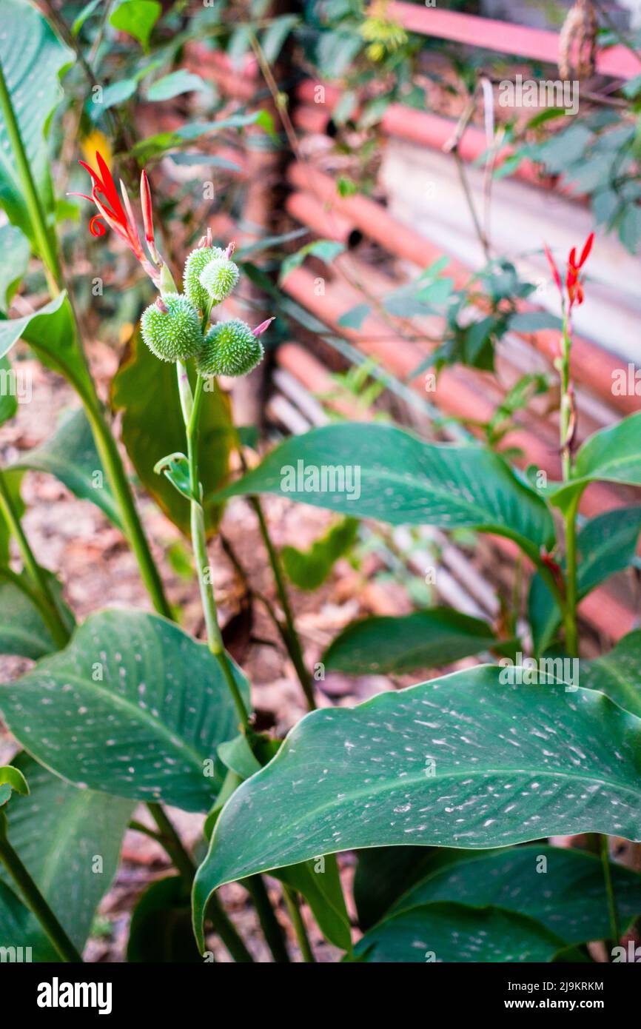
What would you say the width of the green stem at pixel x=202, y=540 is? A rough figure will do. Around 6 mm
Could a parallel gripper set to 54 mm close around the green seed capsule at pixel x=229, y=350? Yes
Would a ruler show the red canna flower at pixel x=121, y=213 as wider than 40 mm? No
